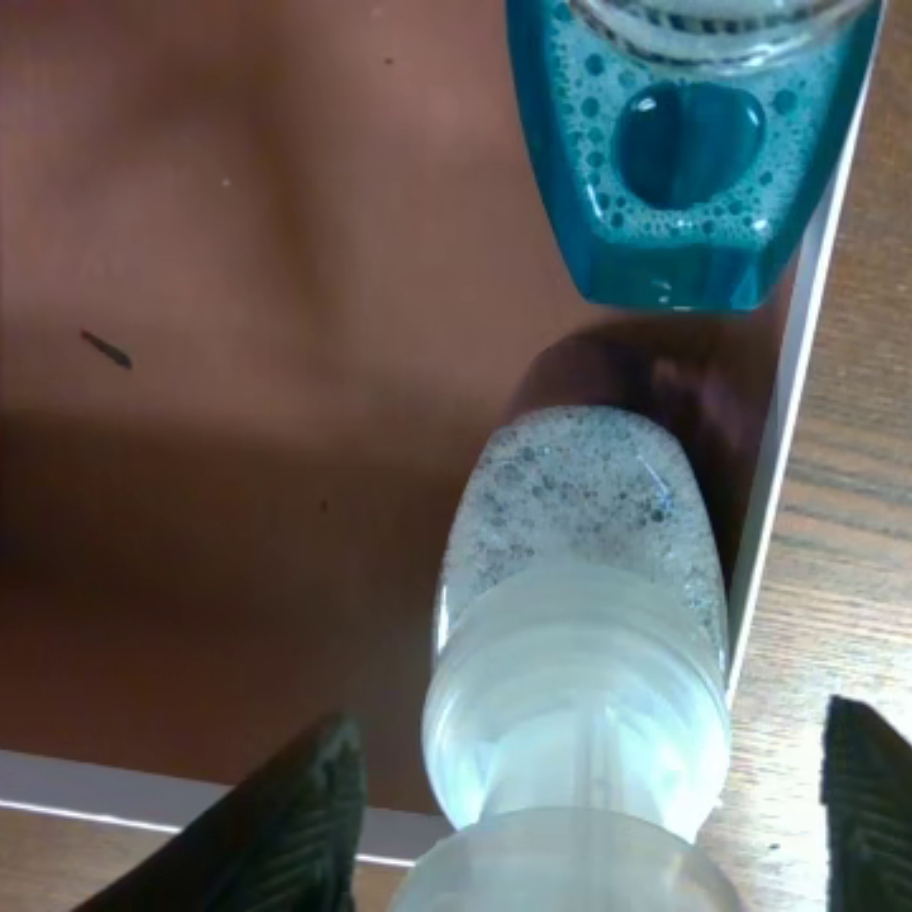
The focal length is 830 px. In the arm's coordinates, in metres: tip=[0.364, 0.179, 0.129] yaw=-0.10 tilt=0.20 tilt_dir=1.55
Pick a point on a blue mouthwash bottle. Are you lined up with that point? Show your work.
Blue mouthwash bottle: at (685, 92)
Going straight down, the gripper lands at: (561, 755)
Offset right in the image ~ 0.011 m
Offset up in the image ~ 0.071 m
Image right, in the arm's axes = (cos(yaw), sin(yaw)) = (cos(-0.10), sin(-0.10)) = (0.995, -0.100)
Image up, in the arm's axes = (-sin(yaw), cos(yaw)) = (0.100, 0.995)
Move = offset right * image right + offset up * image up = 0.011 * (0.995, -0.100) + 0.071 * (0.100, 0.995) = (0.018, 0.070) m
Target = tip + move = (0.364, 0.179) + (0.018, 0.070) = (0.382, 0.249) m
Distance to move = sqrt(0.018**2 + 0.070**2) = 0.072 m
Lined up (within 0.02 m)? 0.072 >= 0.02, so no
